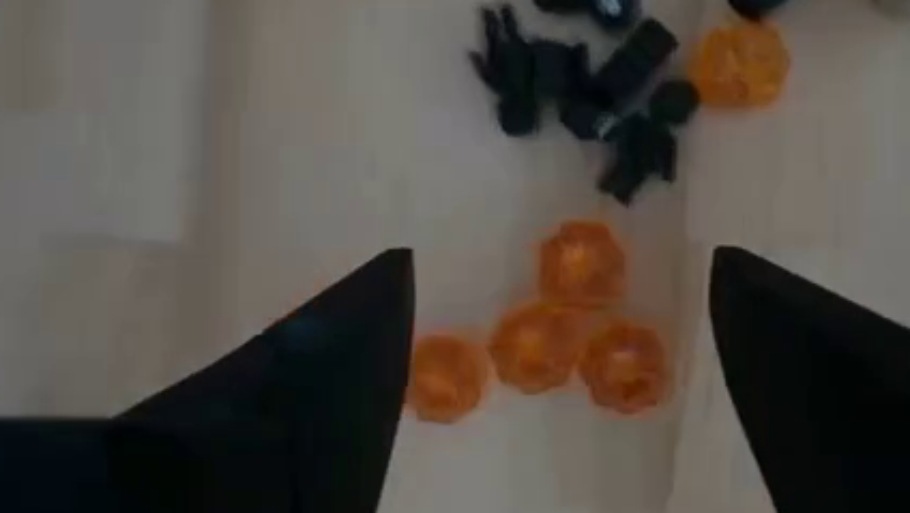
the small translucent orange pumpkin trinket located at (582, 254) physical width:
2 cm
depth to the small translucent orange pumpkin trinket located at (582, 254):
18 cm
